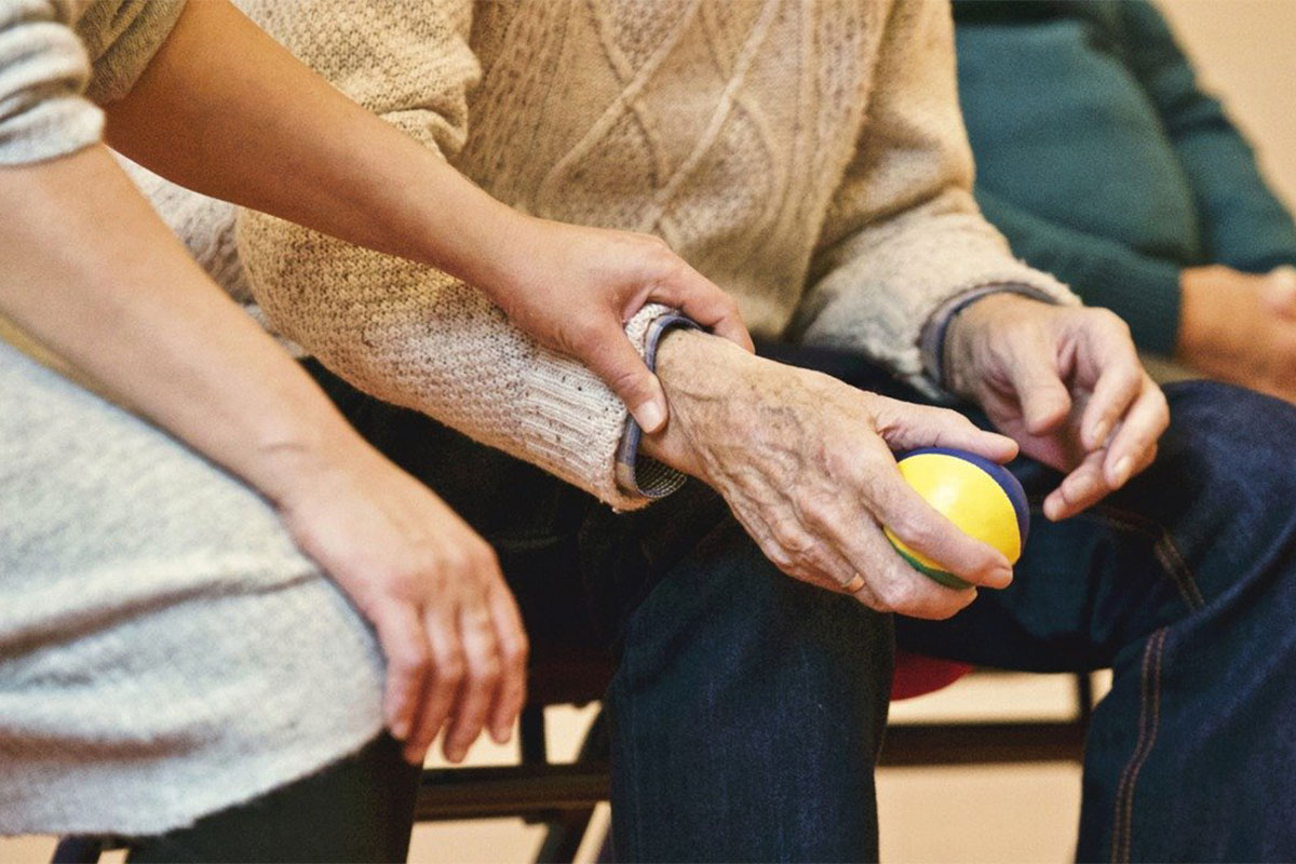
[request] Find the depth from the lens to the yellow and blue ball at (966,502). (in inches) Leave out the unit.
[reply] 33.6
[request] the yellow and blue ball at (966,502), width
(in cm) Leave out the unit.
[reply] 6.2
